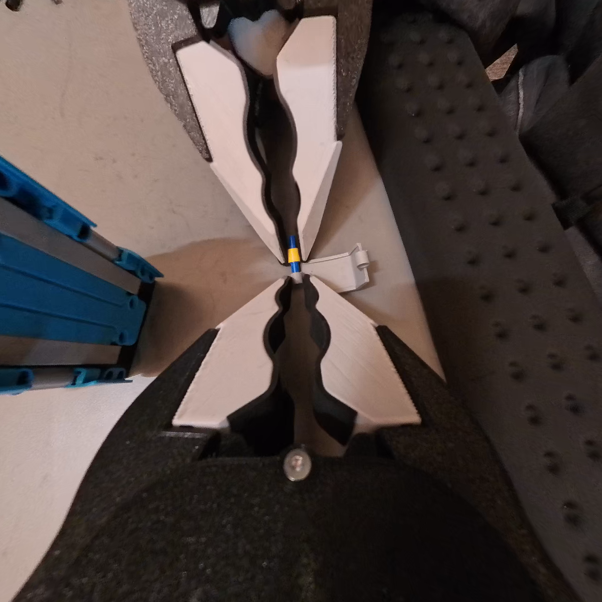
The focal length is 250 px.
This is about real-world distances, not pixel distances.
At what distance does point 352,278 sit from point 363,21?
0.110 metres

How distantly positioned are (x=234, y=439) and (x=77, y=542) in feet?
0.097

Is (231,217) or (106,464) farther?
(231,217)

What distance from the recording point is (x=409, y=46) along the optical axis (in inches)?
7.28

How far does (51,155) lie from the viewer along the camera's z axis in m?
0.165

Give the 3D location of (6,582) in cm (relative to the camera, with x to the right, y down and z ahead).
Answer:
(-13.0, 12.4, 11.2)

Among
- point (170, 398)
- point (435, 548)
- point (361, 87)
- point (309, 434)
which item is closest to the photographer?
point (435, 548)

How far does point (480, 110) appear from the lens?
0.175 m

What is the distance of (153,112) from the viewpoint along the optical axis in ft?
0.588

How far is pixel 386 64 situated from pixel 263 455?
0.876ft

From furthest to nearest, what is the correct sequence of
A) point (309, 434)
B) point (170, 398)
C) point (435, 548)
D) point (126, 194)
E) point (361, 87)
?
point (361, 87) → point (126, 194) → point (309, 434) → point (170, 398) → point (435, 548)

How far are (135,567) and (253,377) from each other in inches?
1.66

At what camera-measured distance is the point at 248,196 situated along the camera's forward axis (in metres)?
0.128

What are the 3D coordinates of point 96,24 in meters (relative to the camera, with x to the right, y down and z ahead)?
(-0.157, -0.213, 0.195)

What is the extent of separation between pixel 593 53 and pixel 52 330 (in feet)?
1.324

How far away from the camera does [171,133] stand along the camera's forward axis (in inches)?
6.93

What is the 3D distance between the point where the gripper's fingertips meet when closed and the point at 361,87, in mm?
153

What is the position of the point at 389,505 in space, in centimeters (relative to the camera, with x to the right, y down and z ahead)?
(1.6, 3.7, 4.6)

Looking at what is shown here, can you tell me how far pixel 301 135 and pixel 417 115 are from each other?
0.108 m

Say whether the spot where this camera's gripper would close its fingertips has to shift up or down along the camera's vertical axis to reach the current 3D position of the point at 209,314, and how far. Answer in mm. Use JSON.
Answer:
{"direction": "down", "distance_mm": 22}

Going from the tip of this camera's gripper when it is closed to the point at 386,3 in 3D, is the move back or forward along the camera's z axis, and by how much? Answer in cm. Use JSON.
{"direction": "forward", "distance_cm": 4.2}

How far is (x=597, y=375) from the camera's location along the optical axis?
13.3 cm

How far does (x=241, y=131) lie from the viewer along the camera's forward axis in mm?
115

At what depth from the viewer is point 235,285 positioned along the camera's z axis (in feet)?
0.503

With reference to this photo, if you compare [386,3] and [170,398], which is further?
[386,3]

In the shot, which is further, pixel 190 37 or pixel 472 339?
pixel 472 339

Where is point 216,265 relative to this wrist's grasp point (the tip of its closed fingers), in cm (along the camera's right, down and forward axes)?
(-5.2, -0.7, 0.3)
